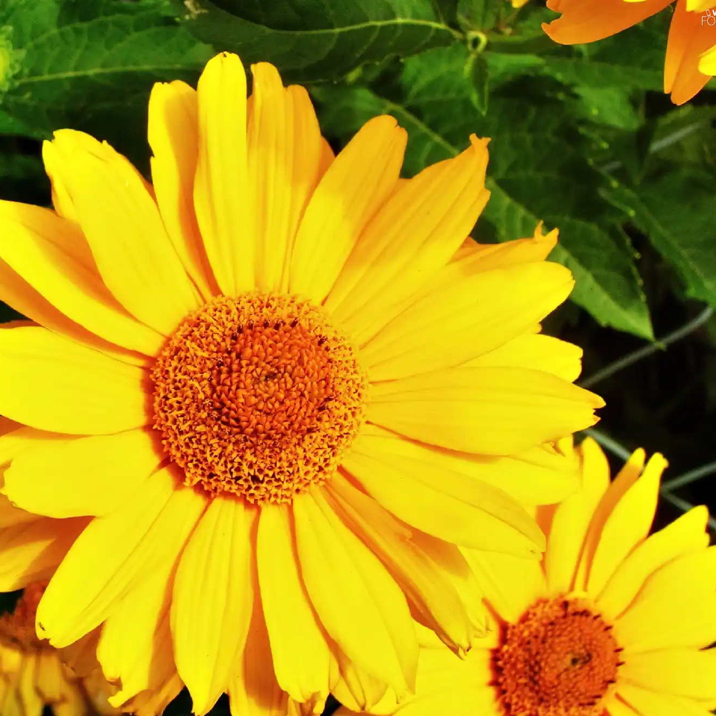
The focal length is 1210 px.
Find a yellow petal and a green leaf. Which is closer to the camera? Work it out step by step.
Yellow petal: at (32, 378), depth ~ 12.1 cm
Green leaf: at (516, 186), depth ~ 14.4 cm
Comparison: 12.1 < 14.4
Closer: yellow petal
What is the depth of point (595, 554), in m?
0.160
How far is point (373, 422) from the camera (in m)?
0.135
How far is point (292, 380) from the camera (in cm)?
13.0
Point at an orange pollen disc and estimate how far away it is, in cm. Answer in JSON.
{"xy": [257, 397], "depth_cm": 12.9}
